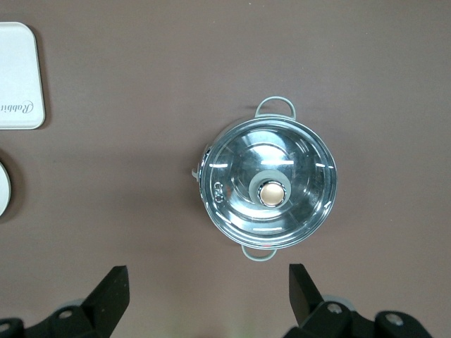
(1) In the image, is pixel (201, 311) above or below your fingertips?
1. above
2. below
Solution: 2. below
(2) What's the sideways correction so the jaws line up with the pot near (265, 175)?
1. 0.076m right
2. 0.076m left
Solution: 1. 0.076m right
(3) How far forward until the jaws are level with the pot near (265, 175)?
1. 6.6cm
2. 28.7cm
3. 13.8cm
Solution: 2. 28.7cm
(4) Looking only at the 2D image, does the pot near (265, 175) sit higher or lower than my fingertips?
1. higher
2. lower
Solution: 1. higher
